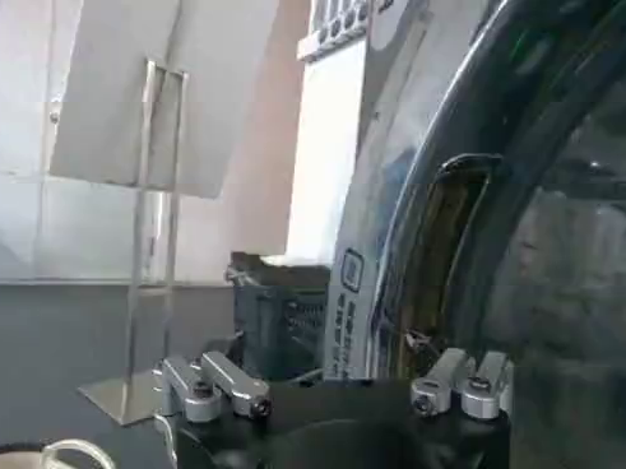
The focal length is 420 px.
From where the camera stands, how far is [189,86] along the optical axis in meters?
1.352

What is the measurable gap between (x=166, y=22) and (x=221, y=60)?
0.209m

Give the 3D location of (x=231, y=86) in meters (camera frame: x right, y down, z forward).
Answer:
(-0.280, -0.509, 1.455)

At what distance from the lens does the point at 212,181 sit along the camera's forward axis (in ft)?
4.973

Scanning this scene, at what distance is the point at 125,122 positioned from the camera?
1254 millimetres

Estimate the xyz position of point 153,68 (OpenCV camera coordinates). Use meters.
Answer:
(-0.472, -0.492, 1.251)

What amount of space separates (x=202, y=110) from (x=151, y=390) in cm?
93.1

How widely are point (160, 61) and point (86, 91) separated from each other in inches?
9.21

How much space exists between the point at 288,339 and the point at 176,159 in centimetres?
69.7

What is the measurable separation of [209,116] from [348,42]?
2.303 ft

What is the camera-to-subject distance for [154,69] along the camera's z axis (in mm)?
1260

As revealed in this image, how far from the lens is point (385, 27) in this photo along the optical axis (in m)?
0.306

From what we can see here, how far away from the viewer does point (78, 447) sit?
609mm

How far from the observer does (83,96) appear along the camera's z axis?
1.156 metres

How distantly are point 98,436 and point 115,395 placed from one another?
8.85 inches

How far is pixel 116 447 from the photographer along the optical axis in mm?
1034

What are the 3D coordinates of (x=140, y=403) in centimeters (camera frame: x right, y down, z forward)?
(-51.8, 50.8, 125.1)

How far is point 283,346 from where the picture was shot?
1.410 metres
